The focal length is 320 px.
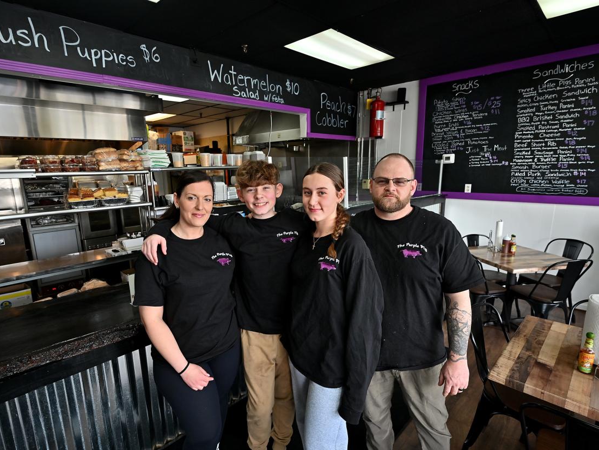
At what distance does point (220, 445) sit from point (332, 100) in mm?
4541

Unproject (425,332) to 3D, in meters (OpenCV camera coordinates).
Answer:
(0.59, 0.50, 1.52)

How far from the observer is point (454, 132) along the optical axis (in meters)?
4.69

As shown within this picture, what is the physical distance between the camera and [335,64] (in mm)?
4015

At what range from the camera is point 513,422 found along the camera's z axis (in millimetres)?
2194

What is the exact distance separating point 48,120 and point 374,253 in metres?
4.48

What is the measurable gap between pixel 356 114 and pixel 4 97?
477 cm

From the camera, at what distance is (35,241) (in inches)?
168

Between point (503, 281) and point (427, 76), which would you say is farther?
point (427, 76)

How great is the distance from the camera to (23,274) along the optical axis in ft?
7.90

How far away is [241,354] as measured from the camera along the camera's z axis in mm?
1994

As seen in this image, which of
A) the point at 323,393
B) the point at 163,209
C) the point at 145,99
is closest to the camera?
the point at 323,393

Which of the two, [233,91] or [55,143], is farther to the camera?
[55,143]

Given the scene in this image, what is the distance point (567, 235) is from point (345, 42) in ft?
11.7

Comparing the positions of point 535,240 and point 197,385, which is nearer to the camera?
point 197,385

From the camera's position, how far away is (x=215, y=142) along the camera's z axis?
711 centimetres

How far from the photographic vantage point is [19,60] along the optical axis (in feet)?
7.43

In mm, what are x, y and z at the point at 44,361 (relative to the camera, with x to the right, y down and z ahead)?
(-1012, 543, 1248)

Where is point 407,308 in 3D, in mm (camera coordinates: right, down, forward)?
(500, 388, 1502)

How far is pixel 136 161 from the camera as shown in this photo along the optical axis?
3.03 meters

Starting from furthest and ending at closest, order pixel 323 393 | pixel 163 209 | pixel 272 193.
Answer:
pixel 163 209, pixel 272 193, pixel 323 393

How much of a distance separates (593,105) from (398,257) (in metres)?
3.94

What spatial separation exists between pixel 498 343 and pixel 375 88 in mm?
4018
